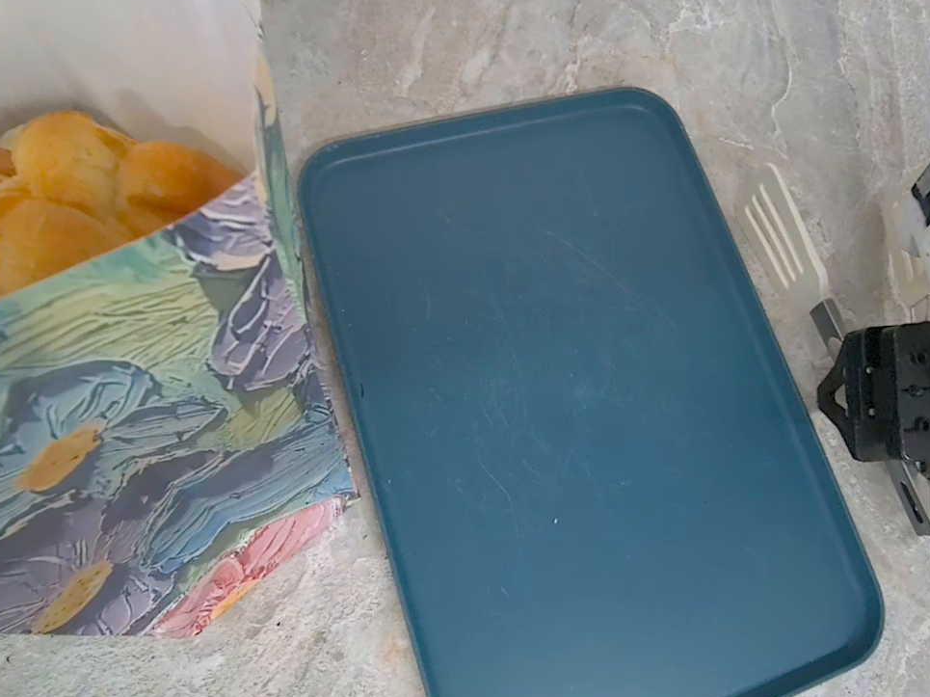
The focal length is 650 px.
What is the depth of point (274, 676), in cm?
33.9
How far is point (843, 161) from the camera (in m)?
0.488
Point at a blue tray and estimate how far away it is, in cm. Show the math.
Location: (638, 580)
Edge pixels: (373, 492), (788, 372)
Size in pixels = √((788 − 373)² + (492 − 372)²) = 432 px
Actual size ≈ 27.2 cm
Depth = focal length × actual size ÷ size in pixels = 650 × 27.2 ÷ 432 = 40.9 cm
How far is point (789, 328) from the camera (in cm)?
43.9
